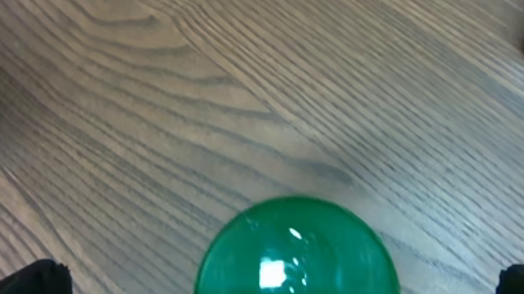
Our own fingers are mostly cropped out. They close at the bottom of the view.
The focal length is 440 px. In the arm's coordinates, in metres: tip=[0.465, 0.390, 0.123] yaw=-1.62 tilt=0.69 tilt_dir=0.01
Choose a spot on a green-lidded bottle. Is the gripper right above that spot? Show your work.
Green-lidded bottle: pixel (297, 287)
Spot straight below the gripper: (296, 272)
Offset right in the picture ≈ 0.000 m
Offset up in the picture ≈ -0.004 m
Picture right, in the arm's axes = (cos(yaw), sin(yaw)) = (cos(-1.62), sin(-1.62)) = (-0.049, -0.999)
Picture up, in the arm's axes = (-sin(yaw), cos(yaw)) = (0.999, -0.049)
Move = offset right × picture right + offset up × picture up = 0.000 × (-0.049, -0.999) + (-0.004) × (0.999, -0.049) = (-0.004, 0.000) m
New position = tip + move = (0.465, 0.390) + (-0.004, 0.000) = (0.461, 0.390) m
Length of the move = √((-0.004)² + 0.000²) = 0.004 m
Lined up (within 0.02 m)? 0.004 < 0.02, so yes
